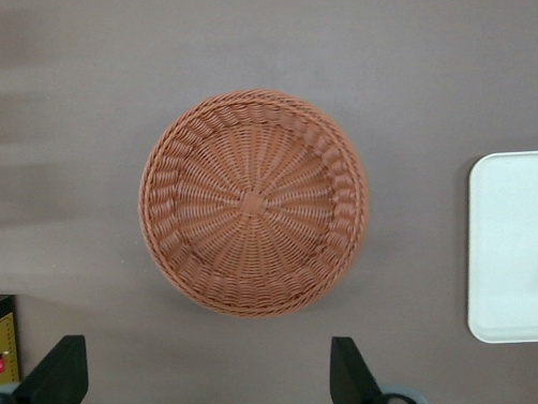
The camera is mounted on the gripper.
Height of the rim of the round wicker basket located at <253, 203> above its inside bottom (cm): 4.6 cm
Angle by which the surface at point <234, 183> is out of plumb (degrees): 88 deg
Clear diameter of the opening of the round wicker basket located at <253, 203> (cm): 27.7 cm
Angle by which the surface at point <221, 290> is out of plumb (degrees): 44 deg
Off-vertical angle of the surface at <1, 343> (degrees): 0 deg
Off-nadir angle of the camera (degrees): 6 deg
